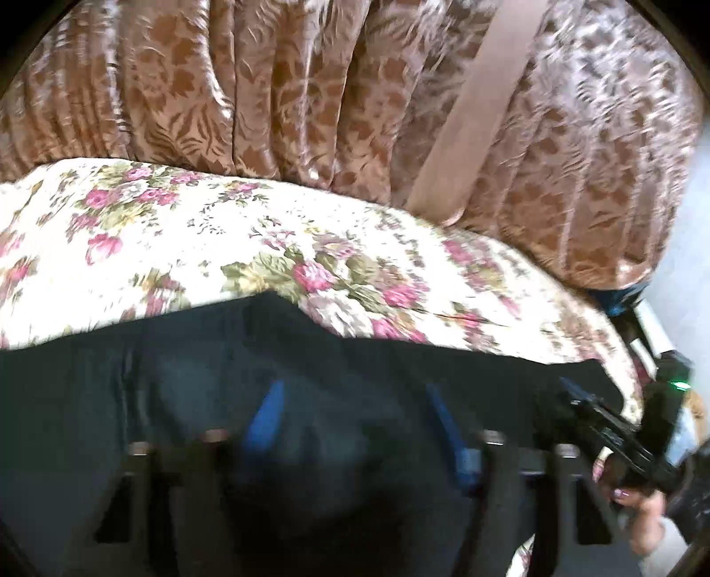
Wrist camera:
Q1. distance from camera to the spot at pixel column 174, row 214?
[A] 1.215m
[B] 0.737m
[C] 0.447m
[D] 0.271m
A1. [D]

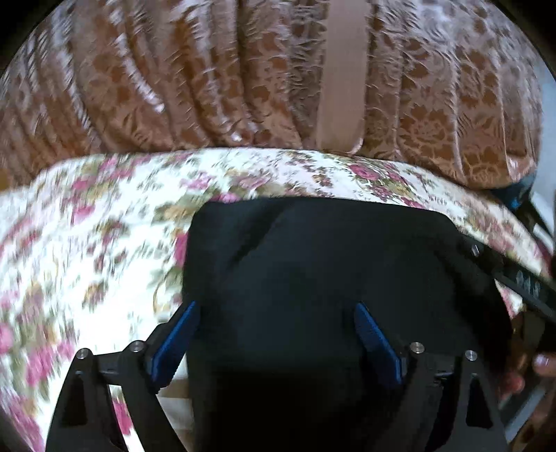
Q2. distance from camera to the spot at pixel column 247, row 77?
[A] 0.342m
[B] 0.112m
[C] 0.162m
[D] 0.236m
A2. [A]

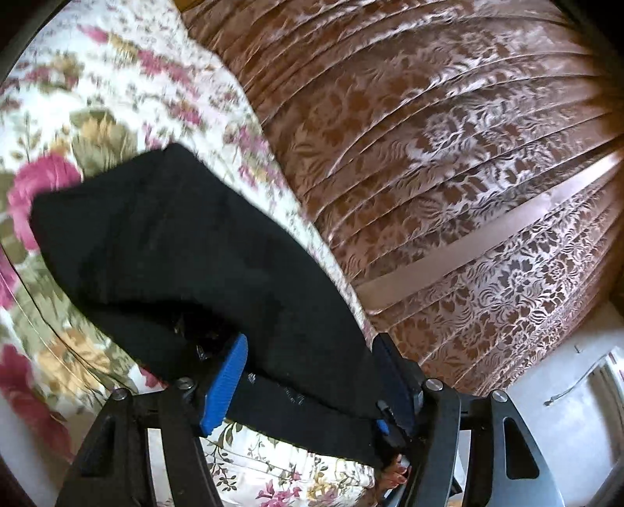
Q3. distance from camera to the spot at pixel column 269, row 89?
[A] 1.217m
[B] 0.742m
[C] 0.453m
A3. [C]

